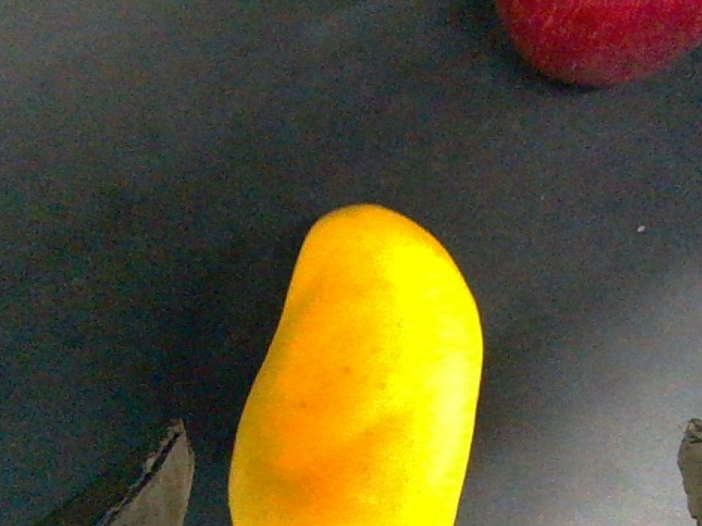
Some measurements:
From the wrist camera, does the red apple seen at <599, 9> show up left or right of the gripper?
right
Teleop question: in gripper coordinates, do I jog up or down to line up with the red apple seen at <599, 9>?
up
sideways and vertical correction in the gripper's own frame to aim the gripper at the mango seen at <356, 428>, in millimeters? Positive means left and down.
(12, 22)
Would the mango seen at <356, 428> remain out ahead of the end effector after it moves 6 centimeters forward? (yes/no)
No
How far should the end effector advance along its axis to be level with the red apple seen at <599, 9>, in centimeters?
10.5
